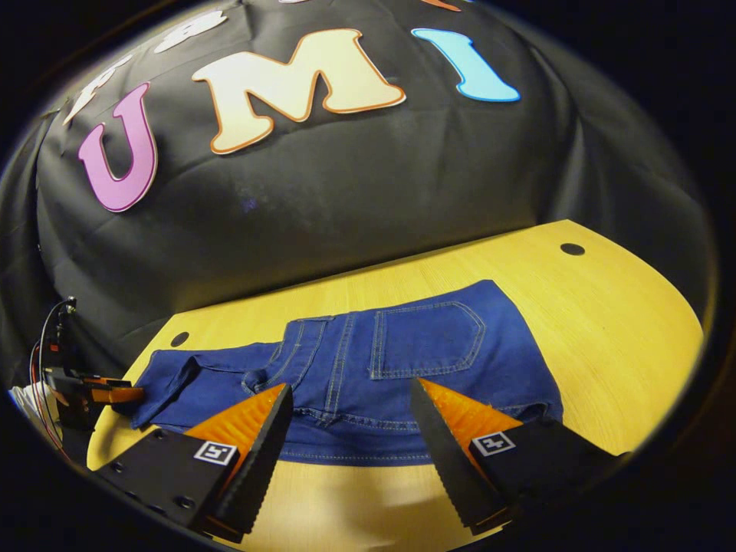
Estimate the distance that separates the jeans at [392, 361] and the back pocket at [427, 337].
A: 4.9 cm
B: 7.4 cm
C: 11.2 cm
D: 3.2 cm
A
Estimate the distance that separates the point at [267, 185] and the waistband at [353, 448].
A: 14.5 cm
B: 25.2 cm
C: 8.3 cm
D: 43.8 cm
D
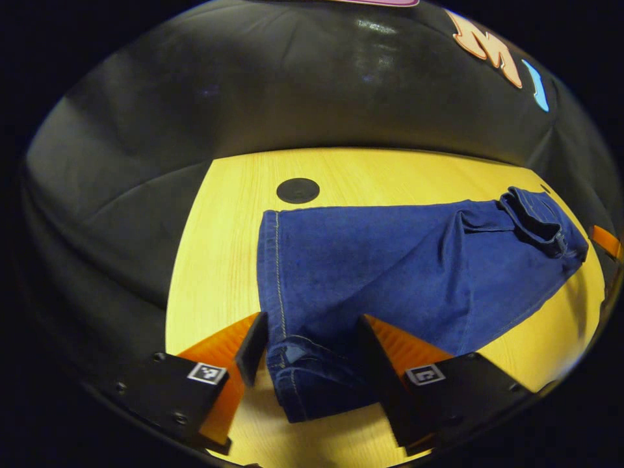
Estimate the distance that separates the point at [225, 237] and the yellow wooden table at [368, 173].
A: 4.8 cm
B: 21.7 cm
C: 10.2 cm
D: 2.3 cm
B
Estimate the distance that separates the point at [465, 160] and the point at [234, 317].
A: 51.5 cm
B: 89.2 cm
A
